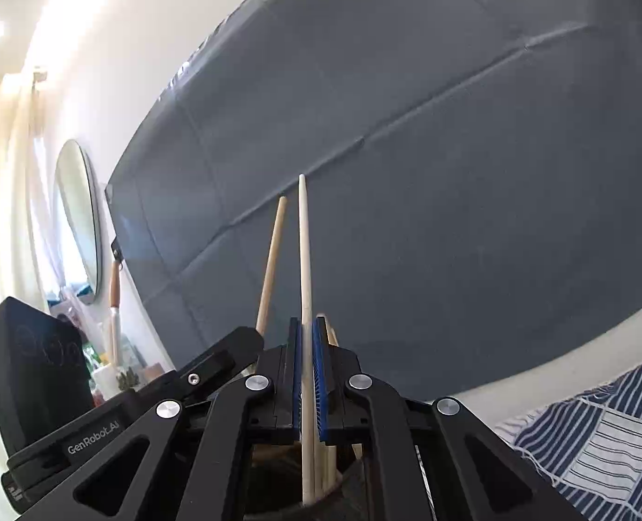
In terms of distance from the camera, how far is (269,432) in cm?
6.6

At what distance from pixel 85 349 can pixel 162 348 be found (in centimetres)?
61.0

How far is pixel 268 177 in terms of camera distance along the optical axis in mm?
328

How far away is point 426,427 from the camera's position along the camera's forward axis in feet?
0.215

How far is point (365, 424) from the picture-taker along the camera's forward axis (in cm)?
6.8

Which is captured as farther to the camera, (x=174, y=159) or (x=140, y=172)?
(x=140, y=172)

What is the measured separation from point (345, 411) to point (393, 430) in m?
0.017

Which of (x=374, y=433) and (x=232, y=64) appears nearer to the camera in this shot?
(x=374, y=433)

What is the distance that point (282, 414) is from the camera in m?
0.070

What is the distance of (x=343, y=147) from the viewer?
0.281m

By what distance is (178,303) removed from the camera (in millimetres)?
480

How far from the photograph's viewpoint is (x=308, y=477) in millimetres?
87

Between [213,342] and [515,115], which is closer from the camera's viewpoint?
[515,115]

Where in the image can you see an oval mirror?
[78,220]

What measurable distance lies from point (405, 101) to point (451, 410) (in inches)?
10.50

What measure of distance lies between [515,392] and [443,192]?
232 mm

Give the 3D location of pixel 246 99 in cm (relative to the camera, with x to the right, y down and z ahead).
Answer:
(-9.3, -20.6, 31.6)

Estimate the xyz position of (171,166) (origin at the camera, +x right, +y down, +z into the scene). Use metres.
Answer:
(-0.244, -0.155, 0.407)
